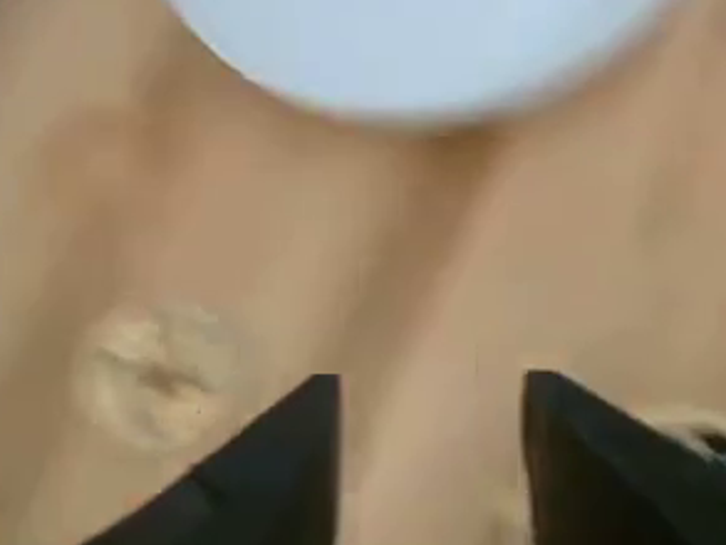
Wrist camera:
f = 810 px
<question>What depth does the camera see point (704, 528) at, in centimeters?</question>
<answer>The camera is 6.4 cm from point (704, 528).</answer>
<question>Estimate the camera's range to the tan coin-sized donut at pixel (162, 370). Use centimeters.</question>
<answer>It's about 25.5 cm away.</answer>
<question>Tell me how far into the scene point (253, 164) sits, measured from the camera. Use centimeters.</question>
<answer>Maybe 27.0 cm.</answer>
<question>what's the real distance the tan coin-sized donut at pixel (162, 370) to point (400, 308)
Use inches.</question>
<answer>3.1 in or so.</answer>
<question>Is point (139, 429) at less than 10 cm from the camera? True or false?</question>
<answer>false</answer>
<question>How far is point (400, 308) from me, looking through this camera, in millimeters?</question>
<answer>Point (400, 308) sits about 249 mm away.</answer>
